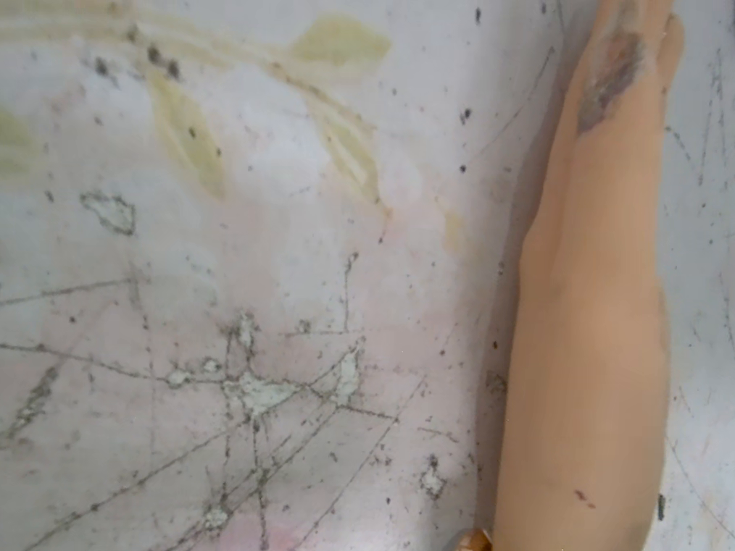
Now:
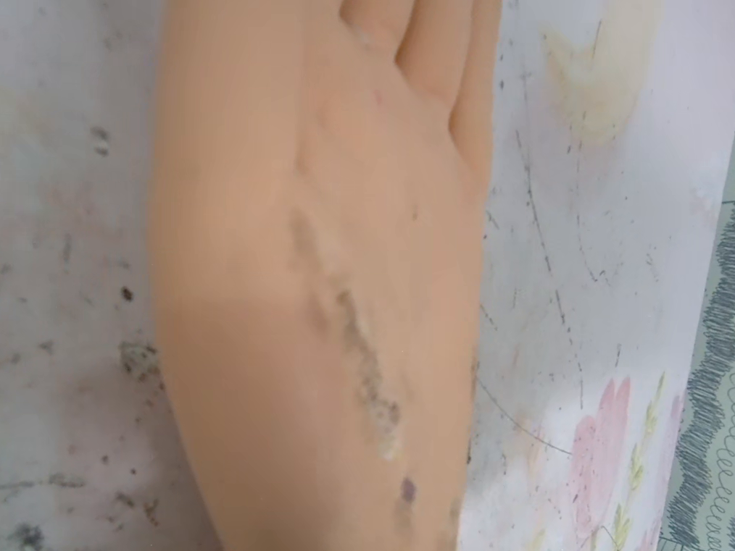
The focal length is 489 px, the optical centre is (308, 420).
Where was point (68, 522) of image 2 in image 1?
[447, 462]
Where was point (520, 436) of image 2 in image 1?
[706, 515]
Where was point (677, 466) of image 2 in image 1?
out of view
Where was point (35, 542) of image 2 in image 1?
[434, 467]
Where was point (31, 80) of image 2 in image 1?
[483, 240]
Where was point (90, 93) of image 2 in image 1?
[502, 246]
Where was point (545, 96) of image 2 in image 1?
out of view
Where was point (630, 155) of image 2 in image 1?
out of view
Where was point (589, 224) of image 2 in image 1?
out of view
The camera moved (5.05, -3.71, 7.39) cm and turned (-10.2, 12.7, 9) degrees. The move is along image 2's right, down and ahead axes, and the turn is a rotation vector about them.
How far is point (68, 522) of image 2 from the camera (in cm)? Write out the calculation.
Match in image 1: (447, 462)
Lens distortion: small
Corrected for the turn = (447, 462) rotated by (10.2, -12.7, -9) degrees = (333, 362)
Shift in x = 333 - 68 = 265 px
Pixels from centre = 333 - 308 = 25 px
Depth = (focal length · move right - pixels from centre · move ahead) / shift = (489 · 5.05 - 25 · 7.39) / 265 = (2469.45 - 184.75) / 265 = 2284.7 / 265 = 8.6 cm
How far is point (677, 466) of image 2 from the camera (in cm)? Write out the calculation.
Match in image 1: out of view, so can't triangulate
Estimated depth ≈ 57.1 cm
